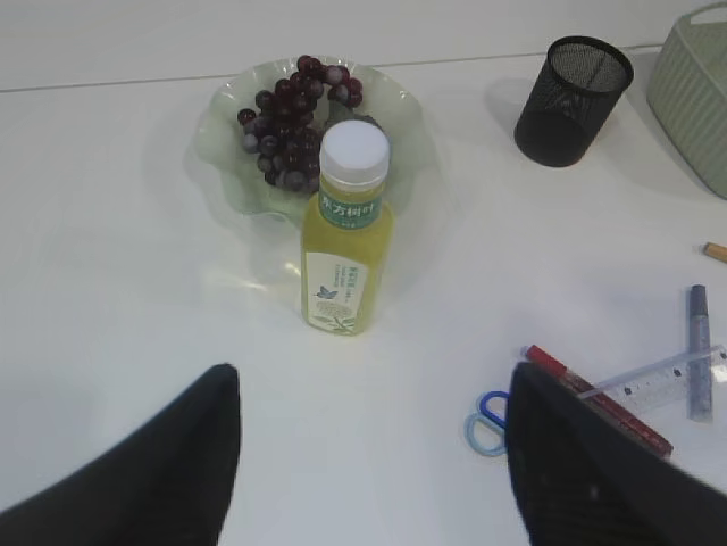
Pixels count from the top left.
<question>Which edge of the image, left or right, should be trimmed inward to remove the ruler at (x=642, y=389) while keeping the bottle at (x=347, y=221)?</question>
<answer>right</answer>
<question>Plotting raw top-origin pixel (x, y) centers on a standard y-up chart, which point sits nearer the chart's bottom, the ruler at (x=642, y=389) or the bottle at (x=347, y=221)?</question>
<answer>the bottle</answer>
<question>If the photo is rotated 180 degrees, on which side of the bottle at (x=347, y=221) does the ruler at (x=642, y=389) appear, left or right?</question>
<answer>left</answer>
